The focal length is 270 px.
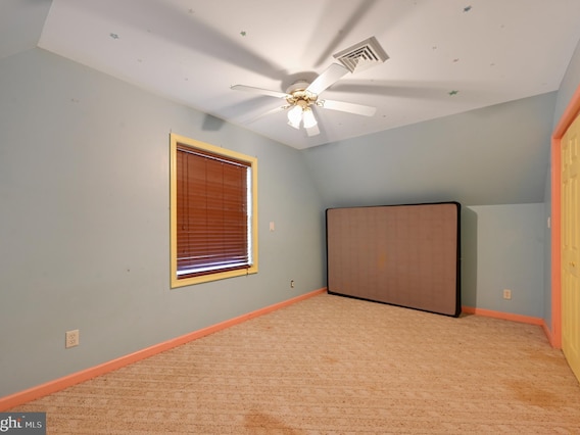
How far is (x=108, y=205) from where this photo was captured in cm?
225

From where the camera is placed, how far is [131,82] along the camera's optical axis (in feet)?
7.74

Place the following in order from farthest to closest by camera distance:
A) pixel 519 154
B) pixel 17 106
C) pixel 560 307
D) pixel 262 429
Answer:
1. pixel 519 154
2. pixel 560 307
3. pixel 17 106
4. pixel 262 429

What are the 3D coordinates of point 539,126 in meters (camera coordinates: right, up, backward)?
(2.44, 0.89, -2.47)

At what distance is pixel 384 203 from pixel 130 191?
3330mm

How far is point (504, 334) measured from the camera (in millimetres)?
2699

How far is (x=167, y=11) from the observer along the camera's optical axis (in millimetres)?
1542

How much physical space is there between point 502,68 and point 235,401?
3.10m

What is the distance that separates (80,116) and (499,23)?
2.94 metres

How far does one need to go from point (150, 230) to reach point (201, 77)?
1.41 m

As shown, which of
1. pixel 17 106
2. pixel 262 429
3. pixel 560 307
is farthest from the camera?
pixel 560 307

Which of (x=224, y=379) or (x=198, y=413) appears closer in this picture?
(x=198, y=413)

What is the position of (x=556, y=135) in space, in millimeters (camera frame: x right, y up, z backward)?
(2356, 728, -2238)

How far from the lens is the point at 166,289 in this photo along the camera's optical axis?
8.53ft

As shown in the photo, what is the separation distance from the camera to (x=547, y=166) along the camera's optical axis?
2.70m

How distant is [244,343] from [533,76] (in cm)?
344

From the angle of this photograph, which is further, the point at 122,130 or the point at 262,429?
the point at 122,130

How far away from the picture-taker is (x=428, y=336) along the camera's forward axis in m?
2.71

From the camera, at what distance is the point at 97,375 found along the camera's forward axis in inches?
84.0

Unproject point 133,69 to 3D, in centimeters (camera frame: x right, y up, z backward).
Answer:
(-123, 117, -217)

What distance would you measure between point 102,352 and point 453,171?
4.04 meters

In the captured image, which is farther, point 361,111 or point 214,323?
point 214,323

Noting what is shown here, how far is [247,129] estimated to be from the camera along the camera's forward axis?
335cm
